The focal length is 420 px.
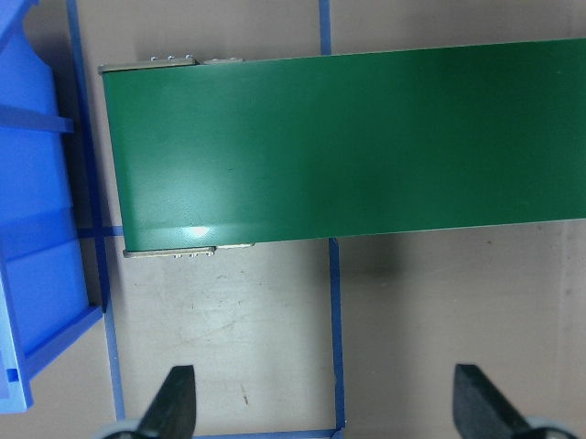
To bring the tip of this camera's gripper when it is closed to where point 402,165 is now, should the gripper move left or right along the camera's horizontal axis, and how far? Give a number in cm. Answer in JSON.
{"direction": "right", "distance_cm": 7.8}

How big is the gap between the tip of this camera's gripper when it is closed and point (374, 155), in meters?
0.233

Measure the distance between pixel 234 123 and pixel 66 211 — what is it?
0.640 feet

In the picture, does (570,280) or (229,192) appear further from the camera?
(570,280)

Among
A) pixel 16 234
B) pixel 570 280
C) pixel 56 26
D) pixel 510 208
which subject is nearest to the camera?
pixel 16 234

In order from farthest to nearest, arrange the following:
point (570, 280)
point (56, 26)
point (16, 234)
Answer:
1. point (570, 280)
2. point (56, 26)
3. point (16, 234)

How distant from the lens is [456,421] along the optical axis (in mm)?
144

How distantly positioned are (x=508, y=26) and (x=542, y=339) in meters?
0.323

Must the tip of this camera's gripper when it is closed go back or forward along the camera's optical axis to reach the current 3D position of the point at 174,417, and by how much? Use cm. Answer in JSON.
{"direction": "back", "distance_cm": 4.0}

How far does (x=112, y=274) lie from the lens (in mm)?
440

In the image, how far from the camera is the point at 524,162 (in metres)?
0.358

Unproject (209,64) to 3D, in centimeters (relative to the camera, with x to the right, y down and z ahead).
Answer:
(-7.0, -12.7, 34.4)

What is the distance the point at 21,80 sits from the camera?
0.349m

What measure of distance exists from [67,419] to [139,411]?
0.264 ft

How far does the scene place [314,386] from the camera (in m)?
0.459

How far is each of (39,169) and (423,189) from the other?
332 millimetres

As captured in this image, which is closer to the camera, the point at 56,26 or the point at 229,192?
the point at 229,192

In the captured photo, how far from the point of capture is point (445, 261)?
44.0 centimetres

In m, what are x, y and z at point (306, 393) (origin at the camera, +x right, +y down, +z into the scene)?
(0.012, 0.187, 0.461)

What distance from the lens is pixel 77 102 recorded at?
41.4 centimetres

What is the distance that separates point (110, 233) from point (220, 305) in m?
0.134

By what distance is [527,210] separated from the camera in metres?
0.364

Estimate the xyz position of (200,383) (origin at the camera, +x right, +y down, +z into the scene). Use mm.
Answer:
(-103, 175, 458)

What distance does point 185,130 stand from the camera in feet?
1.155

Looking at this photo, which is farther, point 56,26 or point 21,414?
point 21,414

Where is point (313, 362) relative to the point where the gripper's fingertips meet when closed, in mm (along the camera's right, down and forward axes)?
(7, 94, 295)

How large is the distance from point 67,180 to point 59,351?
163 mm
